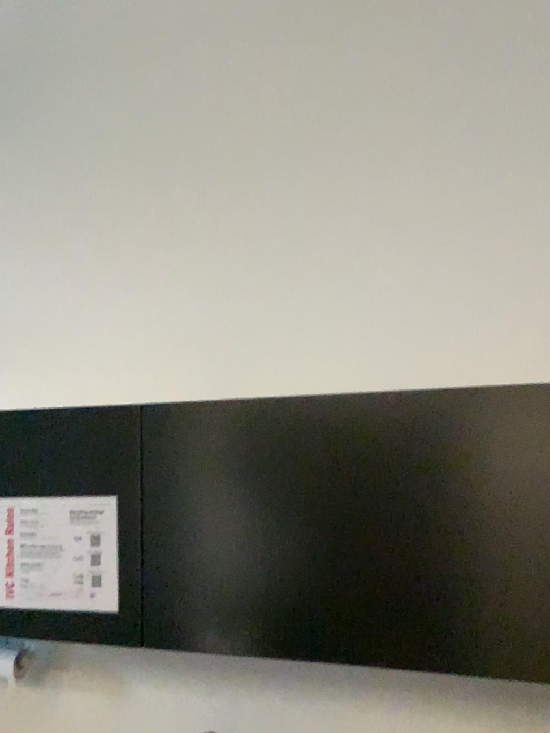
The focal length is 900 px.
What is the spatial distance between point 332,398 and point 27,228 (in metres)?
1.12

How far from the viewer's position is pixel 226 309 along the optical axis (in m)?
2.01

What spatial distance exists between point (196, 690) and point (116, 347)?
800 millimetres

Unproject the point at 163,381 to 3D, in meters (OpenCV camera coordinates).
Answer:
(-0.25, 0.03, 2.05)

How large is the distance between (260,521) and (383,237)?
0.66 metres

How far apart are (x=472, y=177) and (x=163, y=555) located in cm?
93

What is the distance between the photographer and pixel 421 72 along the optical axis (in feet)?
6.06

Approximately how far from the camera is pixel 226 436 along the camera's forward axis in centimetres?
158

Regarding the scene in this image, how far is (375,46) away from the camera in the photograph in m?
1.90

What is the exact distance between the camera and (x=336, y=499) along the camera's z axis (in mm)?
1472

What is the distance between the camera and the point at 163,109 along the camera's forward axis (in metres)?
2.14

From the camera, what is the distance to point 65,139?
226 cm

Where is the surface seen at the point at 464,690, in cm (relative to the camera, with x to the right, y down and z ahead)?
(36, 61, 165)

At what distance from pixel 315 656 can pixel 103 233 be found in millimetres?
1165

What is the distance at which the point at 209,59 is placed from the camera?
209 centimetres

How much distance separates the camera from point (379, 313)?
1.84 meters

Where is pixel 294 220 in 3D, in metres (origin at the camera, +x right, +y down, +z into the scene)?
(0.04, -0.31, 1.95)

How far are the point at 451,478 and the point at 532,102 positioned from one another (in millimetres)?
793
